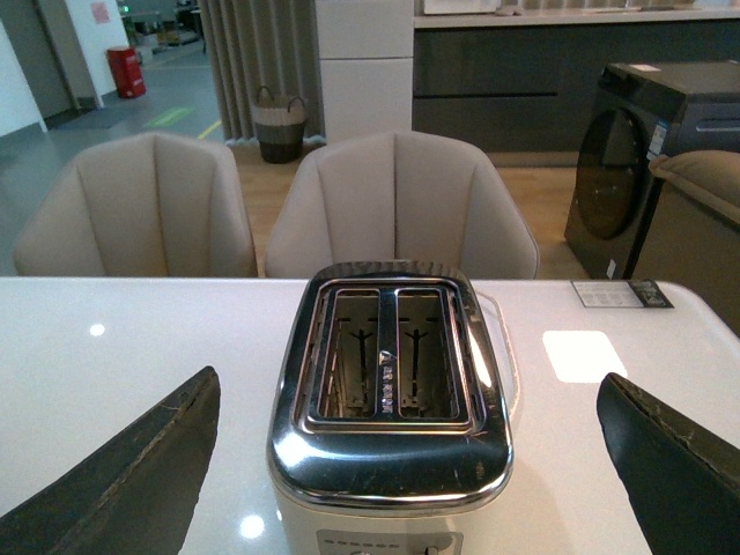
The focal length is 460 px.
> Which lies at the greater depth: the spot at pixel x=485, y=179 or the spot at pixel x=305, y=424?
the spot at pixel x=485, y=179
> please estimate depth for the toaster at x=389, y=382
31cm
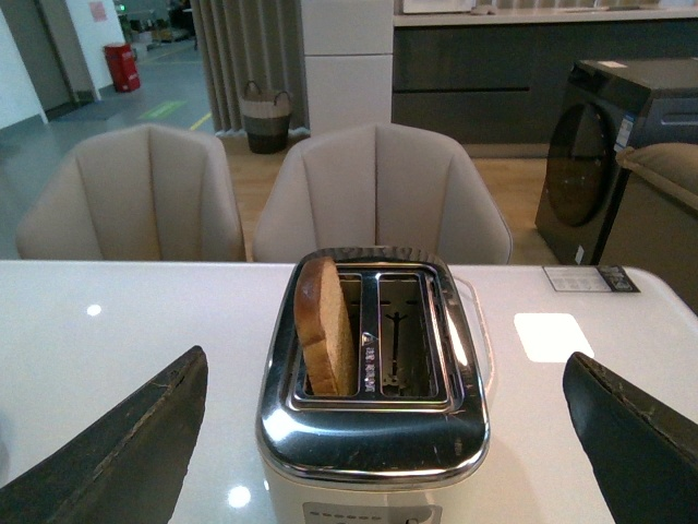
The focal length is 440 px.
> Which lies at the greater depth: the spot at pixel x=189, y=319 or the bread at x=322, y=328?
the spot at pixel x=189, y=319
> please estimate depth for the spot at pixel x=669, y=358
57cm
